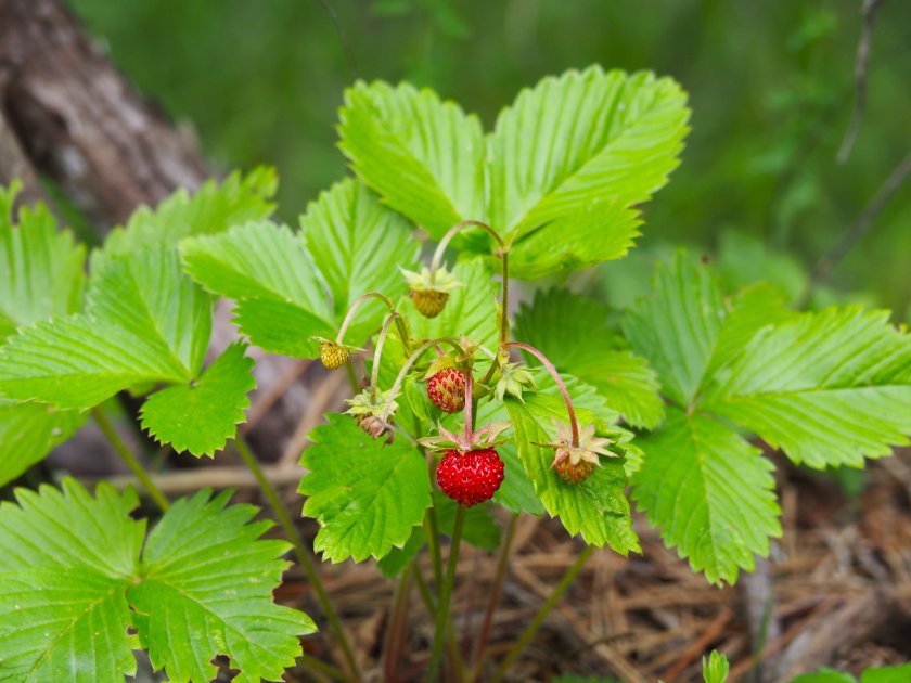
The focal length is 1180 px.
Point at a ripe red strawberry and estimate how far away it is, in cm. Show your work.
Position in the image: (470, 475)
Edges: (437, 480), (502, 471)
Size in pixels = sqrt((502 - 437)**2 + (480 - 471)**2) = 66 px
True size ~ 1.0 cm
Distance from the camera = focal length * true size / size in pixels = 1180 * 1.0 / 66 = 17.9 cm
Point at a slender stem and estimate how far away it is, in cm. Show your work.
Position in the image: (130, 459)
Edges: (92, 408), (166, 511)
Size in pixels = sqrt((166 - 92)**2 + (511 - 408)**2) = 127 px
True size ~ 2.6 cm
Distance from the camera = focal length * true size / size in pixels = 1180 * 2.6 / 127 = 24.2 cm
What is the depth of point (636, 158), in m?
0.240
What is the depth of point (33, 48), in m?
0.305
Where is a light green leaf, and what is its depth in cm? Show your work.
Position in the image: (584, 151)
Edges: (490, 203), (683, 94)
Size in pixels = sqrt((683 - 490)**2 + (203 - 94)**2) = 222 px
True size ~ 4.5 cm
Distance from the camera = focal length * true size / size in pixels = 1180 * 4.5 / 222 = 23.9 cm
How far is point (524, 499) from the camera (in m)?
0.204
